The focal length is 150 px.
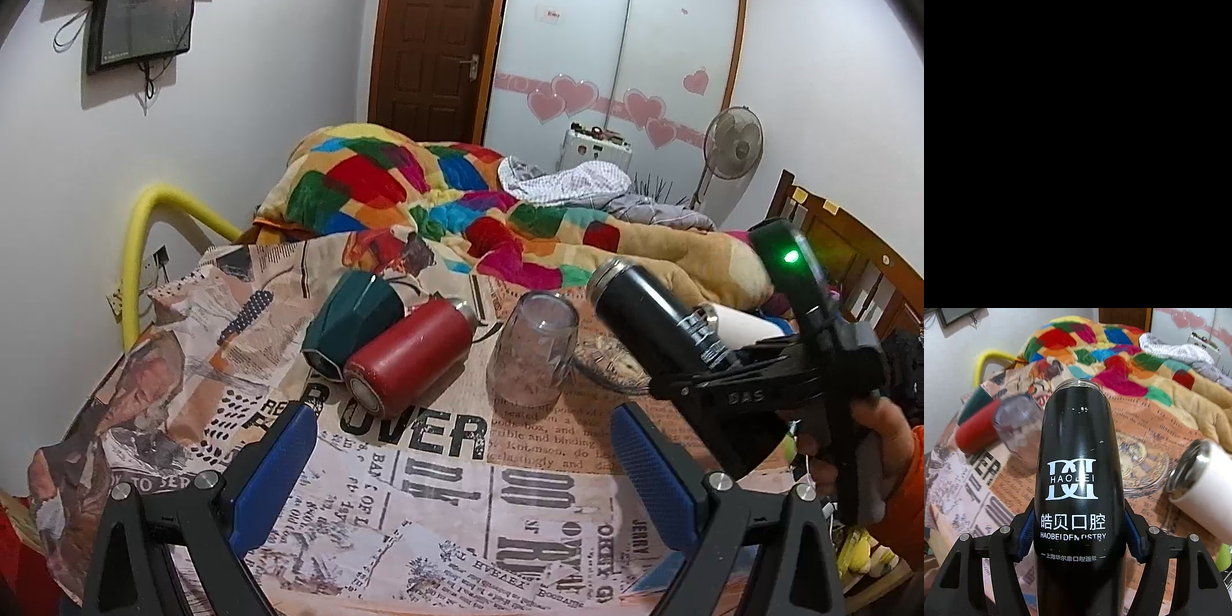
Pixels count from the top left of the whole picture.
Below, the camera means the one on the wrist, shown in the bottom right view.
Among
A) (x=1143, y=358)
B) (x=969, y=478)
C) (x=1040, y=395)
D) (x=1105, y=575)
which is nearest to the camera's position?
(x=1105, y=575)

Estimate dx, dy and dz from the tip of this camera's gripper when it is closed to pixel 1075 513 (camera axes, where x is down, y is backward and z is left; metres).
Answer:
(-0.014, 0.061, 0.002)

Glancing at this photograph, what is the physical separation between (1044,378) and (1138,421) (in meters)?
0.276

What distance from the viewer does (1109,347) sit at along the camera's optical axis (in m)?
0.521

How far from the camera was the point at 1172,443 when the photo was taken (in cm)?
28.9

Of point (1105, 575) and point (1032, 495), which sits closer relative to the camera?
point (1105, 575)

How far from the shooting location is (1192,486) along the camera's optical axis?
0.326ft

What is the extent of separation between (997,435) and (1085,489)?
0.212m

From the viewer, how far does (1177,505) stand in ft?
0.413

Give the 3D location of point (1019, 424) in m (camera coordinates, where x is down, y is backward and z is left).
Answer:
(-0.038, -0.133, 0.057)

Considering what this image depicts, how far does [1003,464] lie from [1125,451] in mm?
182

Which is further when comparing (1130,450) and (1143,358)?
(1143,358)

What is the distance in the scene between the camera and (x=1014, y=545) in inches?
2.44

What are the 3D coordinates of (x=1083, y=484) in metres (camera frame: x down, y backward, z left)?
(0.011, -0.073, -0.003)

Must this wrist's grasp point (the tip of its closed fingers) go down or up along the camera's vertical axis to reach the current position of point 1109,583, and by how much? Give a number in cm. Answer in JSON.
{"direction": "down", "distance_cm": 2.7}

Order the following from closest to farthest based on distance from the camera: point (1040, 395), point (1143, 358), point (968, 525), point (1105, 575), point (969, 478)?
point (1105, 575), point (968, 525), point (969, 478), point (1040, 395), point (1143, 358)

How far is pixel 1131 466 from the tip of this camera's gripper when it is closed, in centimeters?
9.3

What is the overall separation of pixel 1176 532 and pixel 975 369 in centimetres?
142.4

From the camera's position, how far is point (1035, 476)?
193mm

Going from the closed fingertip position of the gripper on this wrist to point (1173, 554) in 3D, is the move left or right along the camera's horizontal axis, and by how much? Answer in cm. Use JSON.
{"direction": "right", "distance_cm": 5.0}

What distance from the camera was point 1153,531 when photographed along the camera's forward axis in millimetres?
66

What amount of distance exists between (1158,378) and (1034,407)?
1.502 ft

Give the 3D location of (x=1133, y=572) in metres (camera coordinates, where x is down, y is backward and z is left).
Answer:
(0.131, -0.127, -0.066)

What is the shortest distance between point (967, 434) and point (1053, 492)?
21.2 cm

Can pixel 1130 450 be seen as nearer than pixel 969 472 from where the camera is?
Yes

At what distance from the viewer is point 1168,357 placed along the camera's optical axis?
409 millimetres

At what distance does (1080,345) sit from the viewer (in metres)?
0.478
